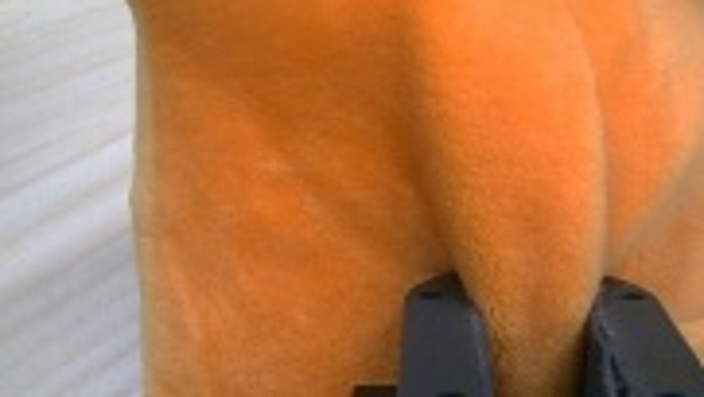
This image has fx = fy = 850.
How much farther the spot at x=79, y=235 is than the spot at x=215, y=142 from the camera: 4.4 inches.
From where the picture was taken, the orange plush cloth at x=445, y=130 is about 3.5 inches away.
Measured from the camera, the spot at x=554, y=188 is 3.4 inches away.
